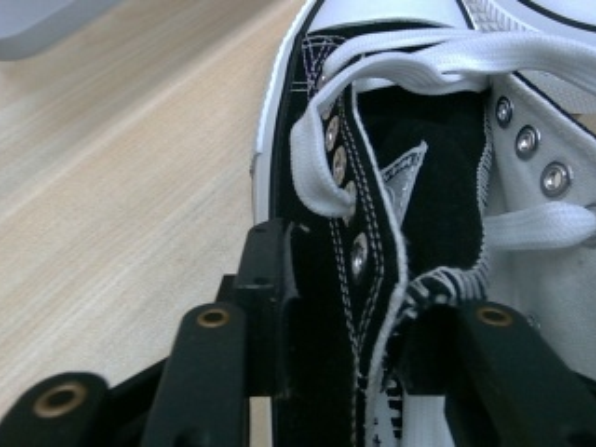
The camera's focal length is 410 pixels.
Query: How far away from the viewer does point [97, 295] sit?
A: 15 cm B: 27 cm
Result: A: 15 cm
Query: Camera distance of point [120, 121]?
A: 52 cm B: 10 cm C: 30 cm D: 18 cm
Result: D: 18 cm
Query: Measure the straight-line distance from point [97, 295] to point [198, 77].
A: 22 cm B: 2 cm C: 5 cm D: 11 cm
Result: D: 11 cm
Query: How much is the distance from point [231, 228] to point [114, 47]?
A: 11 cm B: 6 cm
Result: A: 11 cm
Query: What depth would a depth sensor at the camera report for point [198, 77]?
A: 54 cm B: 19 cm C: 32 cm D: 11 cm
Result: B: 19 cm
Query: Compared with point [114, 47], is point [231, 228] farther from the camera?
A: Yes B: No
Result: B: No
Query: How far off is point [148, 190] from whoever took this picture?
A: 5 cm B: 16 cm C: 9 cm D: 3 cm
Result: B: 16 cm
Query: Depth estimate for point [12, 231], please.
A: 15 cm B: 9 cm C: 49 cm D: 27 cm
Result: A: 15 cm
